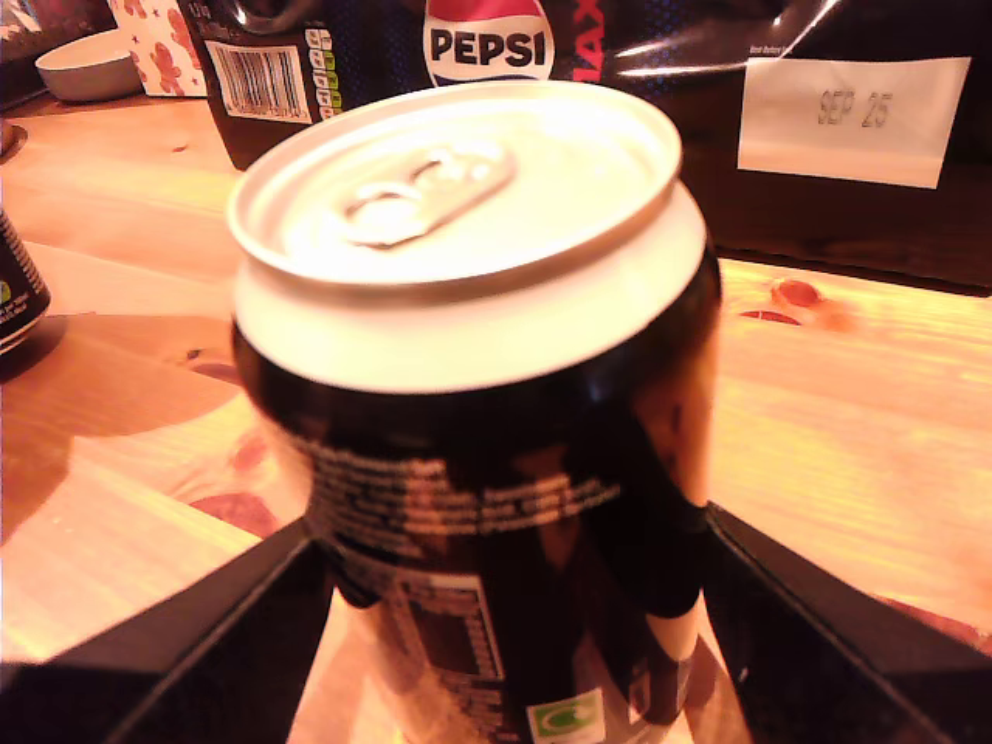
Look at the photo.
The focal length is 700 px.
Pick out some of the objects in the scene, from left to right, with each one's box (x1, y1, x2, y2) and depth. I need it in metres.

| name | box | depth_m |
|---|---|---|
| white bowl | [36, 29, 143, 102] | 0.533 |
| black Pepsi multipack | [180, 0, 992, 287] | 0.217 |

